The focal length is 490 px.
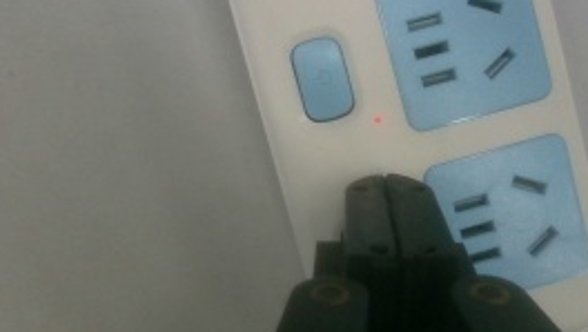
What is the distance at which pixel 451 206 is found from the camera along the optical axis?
0.352 feet

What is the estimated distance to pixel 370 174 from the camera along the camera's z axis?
0.356 feet

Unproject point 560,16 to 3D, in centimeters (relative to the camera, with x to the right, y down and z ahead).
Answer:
(7.6, -4.3, 13.3)

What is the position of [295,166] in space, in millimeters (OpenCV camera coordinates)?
(1, 0, 109)

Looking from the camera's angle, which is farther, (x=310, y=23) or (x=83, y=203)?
(x=83, y=203)

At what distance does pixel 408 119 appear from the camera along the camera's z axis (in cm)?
10.7

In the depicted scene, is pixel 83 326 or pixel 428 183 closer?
pixel 428 183

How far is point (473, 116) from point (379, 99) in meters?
0.02

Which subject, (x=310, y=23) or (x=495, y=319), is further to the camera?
(x=310, y=23)

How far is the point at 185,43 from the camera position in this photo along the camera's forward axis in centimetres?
13.8

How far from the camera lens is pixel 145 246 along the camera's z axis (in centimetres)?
14.1

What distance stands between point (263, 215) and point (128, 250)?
0.04m

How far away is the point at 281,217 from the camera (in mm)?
138

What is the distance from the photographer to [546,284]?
4.21 inches

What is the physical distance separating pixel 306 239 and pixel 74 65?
8.3 cm

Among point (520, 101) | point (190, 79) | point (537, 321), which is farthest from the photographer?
point (190, 79)

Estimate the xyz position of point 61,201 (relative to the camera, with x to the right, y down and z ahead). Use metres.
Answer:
(-0.064, 0.010, 0.141)

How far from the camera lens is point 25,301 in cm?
14.3

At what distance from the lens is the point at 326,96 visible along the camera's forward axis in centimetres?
10.8

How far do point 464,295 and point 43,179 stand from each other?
0.394ft

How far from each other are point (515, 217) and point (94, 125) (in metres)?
0.11

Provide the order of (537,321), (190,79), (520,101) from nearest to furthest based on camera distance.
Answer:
(537,321)
(520,101)
(190,79)

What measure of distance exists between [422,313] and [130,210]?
0.09 m
